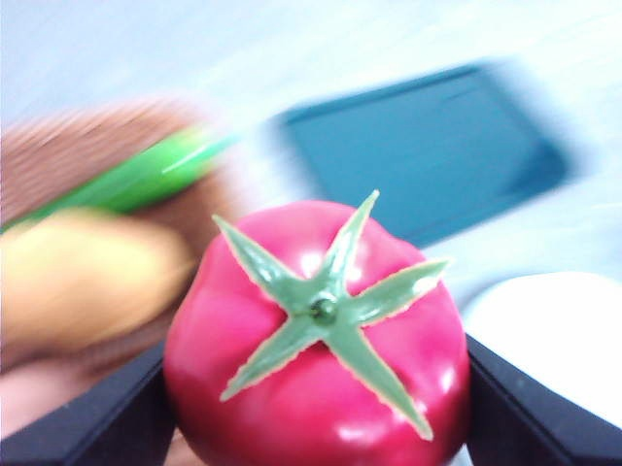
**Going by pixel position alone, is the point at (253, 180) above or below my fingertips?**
above

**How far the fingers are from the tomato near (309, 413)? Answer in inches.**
1.3

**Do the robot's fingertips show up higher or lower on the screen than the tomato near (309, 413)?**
higher

